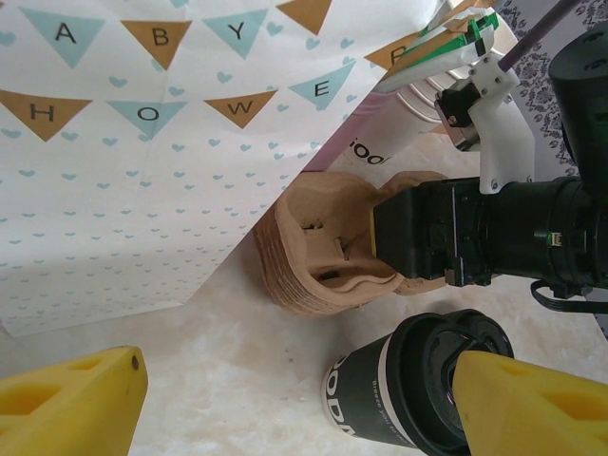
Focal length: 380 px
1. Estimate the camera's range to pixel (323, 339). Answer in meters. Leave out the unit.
0.337
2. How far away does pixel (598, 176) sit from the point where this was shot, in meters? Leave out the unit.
0.152
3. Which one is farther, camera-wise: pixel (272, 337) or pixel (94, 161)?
pixel (272, 337)
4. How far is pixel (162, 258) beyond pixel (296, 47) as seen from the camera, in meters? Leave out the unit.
0.100
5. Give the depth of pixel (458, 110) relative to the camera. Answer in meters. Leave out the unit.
0.225
